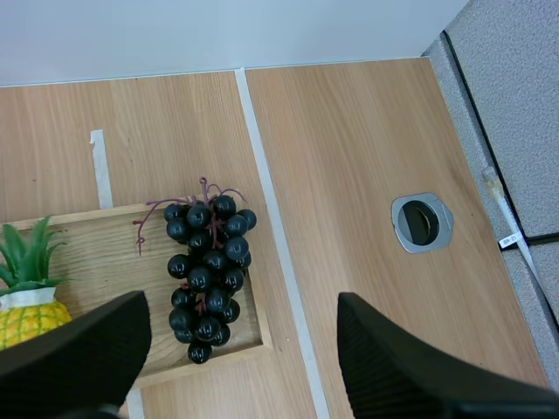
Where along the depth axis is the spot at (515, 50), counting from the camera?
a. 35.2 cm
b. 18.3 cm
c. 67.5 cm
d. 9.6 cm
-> a
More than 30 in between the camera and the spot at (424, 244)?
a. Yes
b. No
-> b
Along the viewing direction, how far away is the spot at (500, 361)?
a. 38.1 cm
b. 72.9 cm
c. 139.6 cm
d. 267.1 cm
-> a
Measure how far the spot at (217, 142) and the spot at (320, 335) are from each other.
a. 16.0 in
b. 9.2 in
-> b
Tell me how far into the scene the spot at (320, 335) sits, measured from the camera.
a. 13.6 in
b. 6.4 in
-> a
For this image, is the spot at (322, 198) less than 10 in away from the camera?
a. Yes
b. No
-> b
